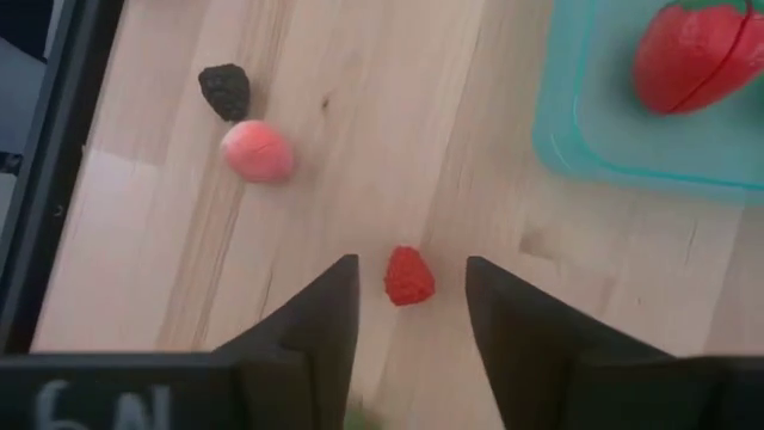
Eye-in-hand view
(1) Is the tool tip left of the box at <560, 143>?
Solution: yes
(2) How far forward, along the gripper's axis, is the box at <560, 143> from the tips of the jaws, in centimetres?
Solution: 9.0 centimetres forward.
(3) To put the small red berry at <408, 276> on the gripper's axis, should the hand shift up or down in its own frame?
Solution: You'd move down.
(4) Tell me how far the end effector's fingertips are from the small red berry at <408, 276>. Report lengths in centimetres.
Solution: The gap is 6.4 centimetres.
